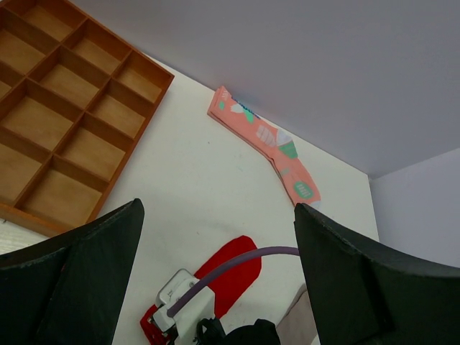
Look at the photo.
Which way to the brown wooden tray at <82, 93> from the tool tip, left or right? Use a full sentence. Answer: In the photo, the brown wooden tray at <82, 93> is found to the left of the gripper.
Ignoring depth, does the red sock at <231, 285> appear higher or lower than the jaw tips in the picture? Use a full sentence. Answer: The red sock at <231, 285> is lower in the picture.
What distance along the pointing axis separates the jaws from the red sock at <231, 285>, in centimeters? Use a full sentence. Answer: The fingertips would come level with the red sock at <231, 285> after a forward move of 8.3 cm.
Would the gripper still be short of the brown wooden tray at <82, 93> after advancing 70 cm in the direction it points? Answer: No
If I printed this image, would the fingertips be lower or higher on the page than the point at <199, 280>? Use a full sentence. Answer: In the image, the fingertips appear higher than the point at <199, 280>.
